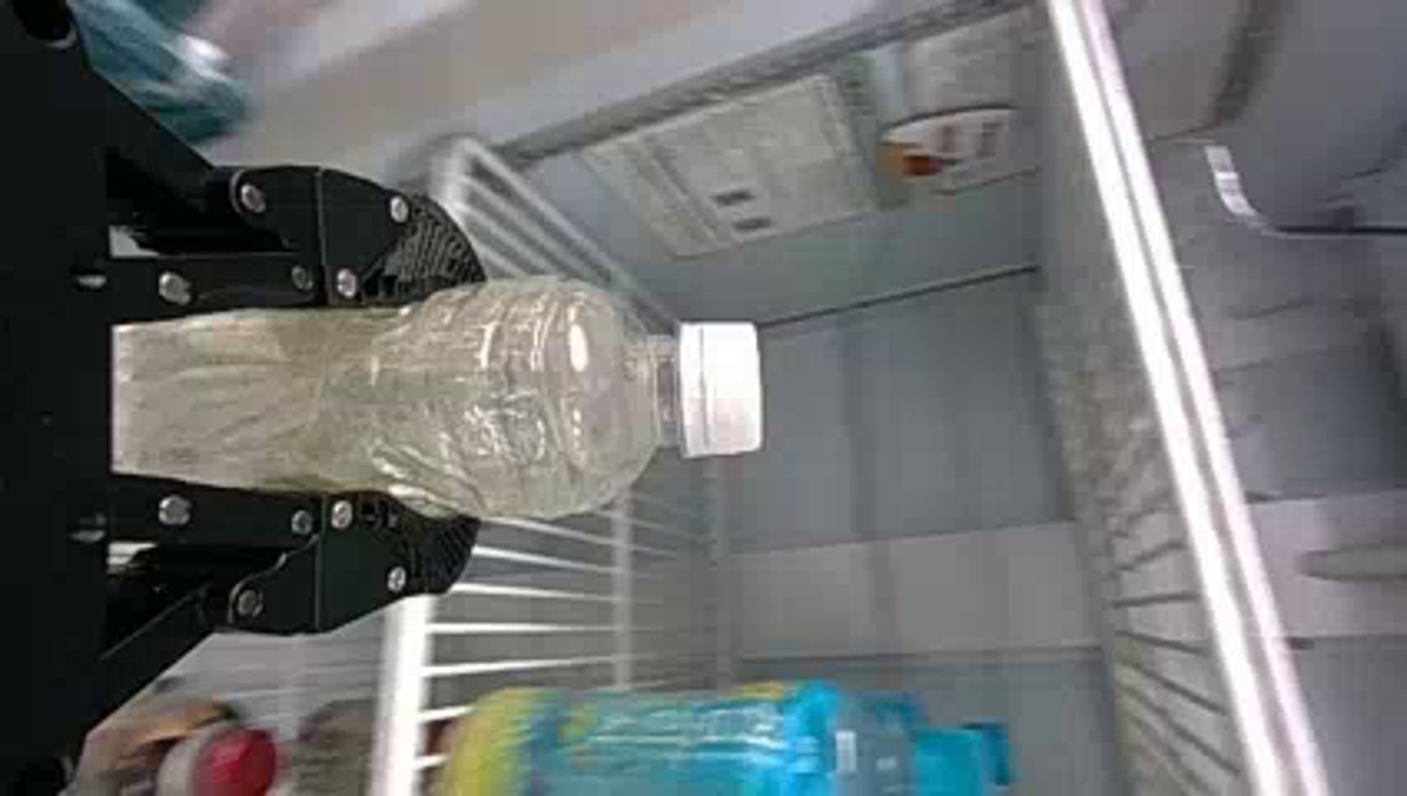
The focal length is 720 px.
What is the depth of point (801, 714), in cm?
24.6
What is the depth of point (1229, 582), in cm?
18.7
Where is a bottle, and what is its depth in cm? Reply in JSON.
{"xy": [486, 402], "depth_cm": 14.1}
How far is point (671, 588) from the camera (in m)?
0.515
